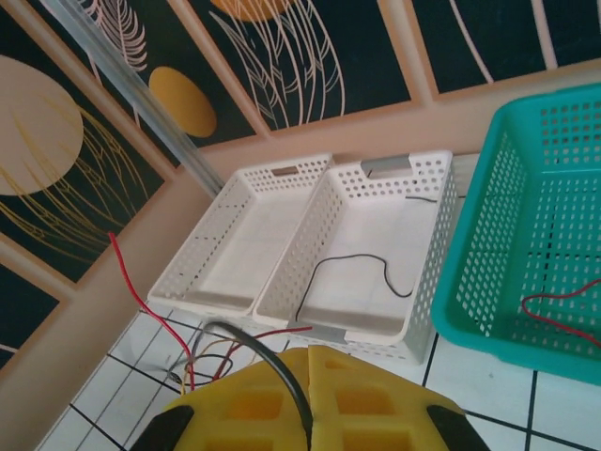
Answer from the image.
1. what is distance of point [37, 324] to the camera
(1) 70.3 cm
(2) 411.9 cm
(3) 126.8 cm
(4) 228.5 cm
(1)
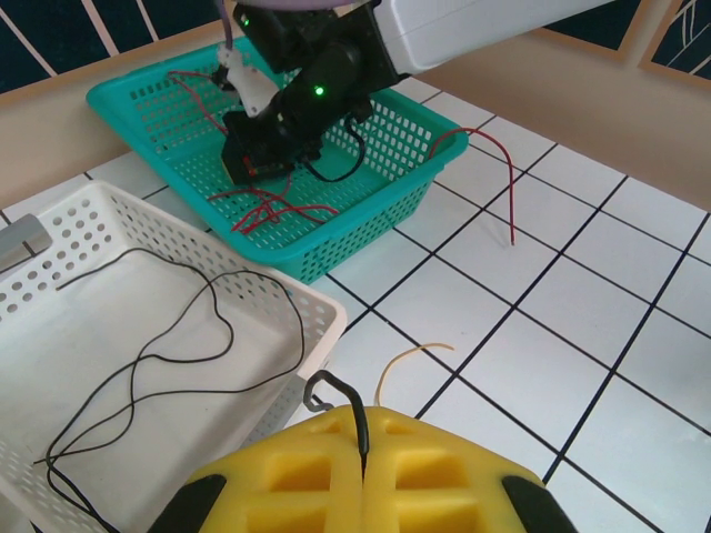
2. what is distance of point [478, 60] to the camera
(1) 101.3 cm
(2) 69.4 cm
(3) 47.6 cm
(4) 147.7 cm
(2)
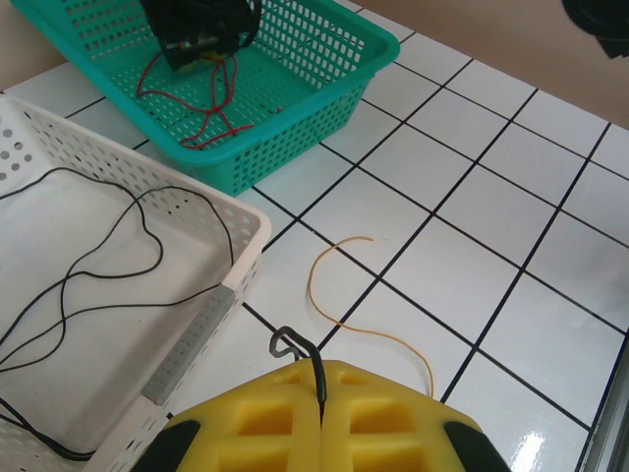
3. what is distance of the white basket seen at [231, 221] to the camera
(1) 16.8 cm
(2) 31.3 cm
(2)
